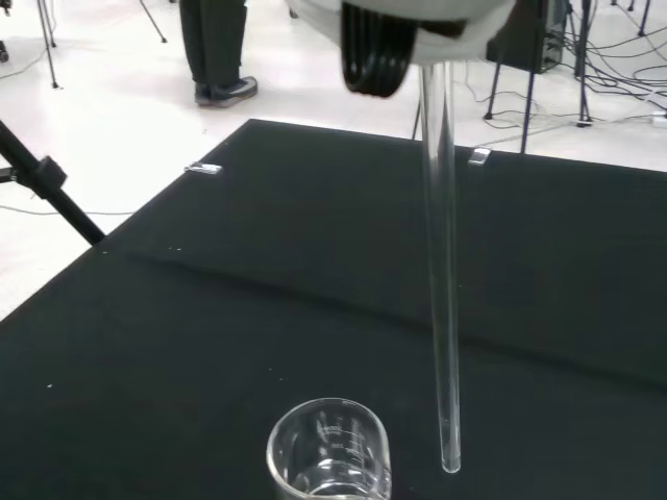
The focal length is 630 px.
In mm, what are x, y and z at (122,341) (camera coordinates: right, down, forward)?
(-193, 81, 577)

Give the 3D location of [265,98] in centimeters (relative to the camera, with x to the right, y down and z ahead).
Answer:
(-32.2, -69.0, 287.8)

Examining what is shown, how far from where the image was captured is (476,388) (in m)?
0.507

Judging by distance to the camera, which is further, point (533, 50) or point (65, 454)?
point (533, 50)

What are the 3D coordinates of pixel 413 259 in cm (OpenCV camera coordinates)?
(7.8, 0.9, 64.5)

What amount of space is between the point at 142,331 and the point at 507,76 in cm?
262.8

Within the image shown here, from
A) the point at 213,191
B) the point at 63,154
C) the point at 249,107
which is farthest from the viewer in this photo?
the point at 249,107

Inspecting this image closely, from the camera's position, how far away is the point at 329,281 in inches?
24.58

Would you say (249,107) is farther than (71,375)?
Yes

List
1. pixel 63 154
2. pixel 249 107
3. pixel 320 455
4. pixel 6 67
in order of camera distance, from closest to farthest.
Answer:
pixel 320 455, pixel 63 154, pixel 249 107, pixel 6 67

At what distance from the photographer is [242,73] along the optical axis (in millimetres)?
3140

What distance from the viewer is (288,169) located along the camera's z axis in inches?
32.02

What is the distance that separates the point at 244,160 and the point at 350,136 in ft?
0.492

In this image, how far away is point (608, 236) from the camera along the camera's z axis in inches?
25.77

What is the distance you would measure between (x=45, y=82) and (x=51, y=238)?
1509 mm

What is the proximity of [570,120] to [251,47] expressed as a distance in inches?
68.83

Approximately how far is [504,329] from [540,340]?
0.030 meters

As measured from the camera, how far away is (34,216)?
2.120 metres

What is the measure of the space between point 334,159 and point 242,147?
0.135 m

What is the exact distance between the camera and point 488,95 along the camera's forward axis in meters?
2.730

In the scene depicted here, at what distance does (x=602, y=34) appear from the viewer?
3184 millimetres

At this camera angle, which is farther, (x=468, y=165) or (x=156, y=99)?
(x=156, y=99)

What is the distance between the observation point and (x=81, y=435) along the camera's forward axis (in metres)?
0.495
